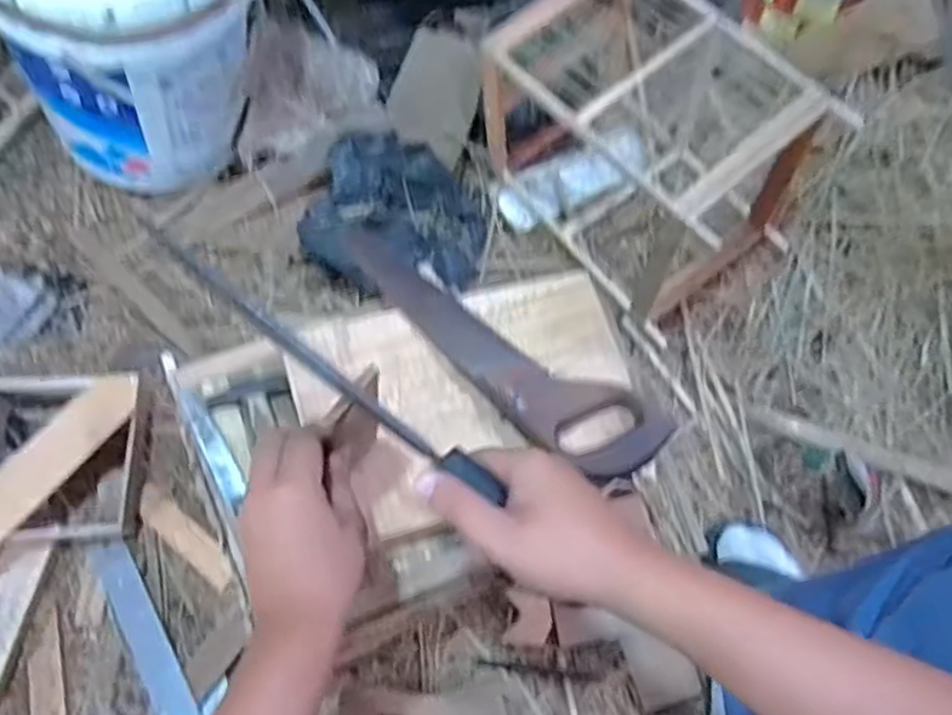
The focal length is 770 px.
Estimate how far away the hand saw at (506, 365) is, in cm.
66.5
